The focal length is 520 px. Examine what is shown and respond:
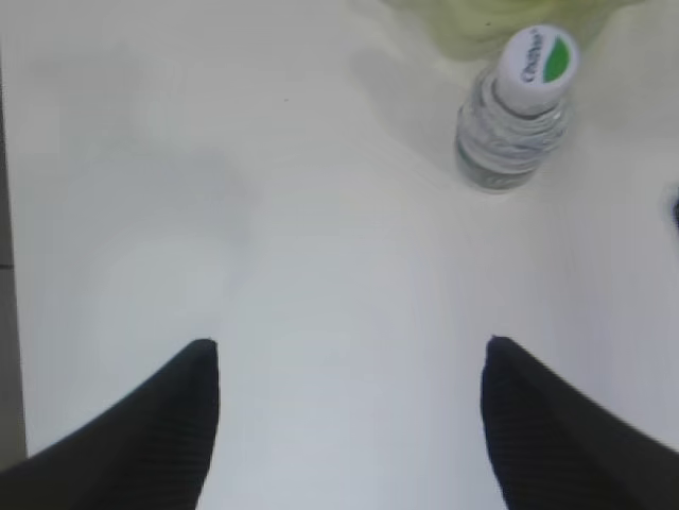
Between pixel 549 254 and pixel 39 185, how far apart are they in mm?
434

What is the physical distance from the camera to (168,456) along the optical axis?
0.293 feet

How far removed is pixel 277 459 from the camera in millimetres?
410

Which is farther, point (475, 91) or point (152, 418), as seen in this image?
point (475, 91)

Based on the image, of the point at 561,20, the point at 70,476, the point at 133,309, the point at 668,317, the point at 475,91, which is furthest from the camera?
the point at 133,309

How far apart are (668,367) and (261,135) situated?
0.35 m

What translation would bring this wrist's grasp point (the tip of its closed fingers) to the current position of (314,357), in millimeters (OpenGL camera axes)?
(-22, -63, -291)

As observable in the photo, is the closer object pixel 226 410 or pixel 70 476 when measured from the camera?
pixel 70 476

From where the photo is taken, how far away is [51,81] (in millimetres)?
478

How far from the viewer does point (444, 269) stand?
39.9 cm

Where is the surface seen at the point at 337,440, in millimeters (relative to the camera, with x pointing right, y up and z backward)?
(-1, -155, -403)

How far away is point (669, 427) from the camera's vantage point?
36.1 centimetres

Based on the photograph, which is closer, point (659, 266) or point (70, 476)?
point (70, 476)

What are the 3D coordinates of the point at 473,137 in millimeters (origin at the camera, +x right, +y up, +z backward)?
(75, 56, -295)

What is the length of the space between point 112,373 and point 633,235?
42.3 centimetres

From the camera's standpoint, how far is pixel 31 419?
0.45m

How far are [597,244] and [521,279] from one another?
59 millimetres

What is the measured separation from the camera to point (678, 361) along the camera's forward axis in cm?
36.4

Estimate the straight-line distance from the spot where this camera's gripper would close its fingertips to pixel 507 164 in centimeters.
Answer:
21.7

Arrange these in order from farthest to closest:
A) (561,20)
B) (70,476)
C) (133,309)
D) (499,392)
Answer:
(133,309), (561,20), (499,392), (70,476)

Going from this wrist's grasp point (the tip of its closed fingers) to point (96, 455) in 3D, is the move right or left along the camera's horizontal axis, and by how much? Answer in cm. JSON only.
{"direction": "left", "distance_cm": 3.6}

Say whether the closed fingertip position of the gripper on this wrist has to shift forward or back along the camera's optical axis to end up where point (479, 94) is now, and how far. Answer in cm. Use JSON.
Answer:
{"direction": "forward", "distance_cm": 15.3}

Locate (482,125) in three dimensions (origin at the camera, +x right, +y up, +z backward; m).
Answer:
(0.076, 0.060, -0.279)

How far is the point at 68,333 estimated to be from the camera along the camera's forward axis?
1.486 ft

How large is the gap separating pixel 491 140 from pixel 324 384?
0.751 ft

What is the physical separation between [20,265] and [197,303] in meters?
0.17

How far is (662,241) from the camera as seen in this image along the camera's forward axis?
37.3 cm
